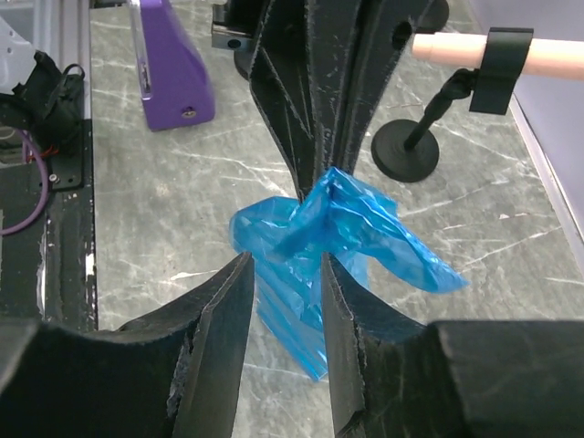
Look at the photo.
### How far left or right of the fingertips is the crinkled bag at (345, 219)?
Right by 2.4 centimeters

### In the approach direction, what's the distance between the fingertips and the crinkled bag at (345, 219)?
0.9 centimeters

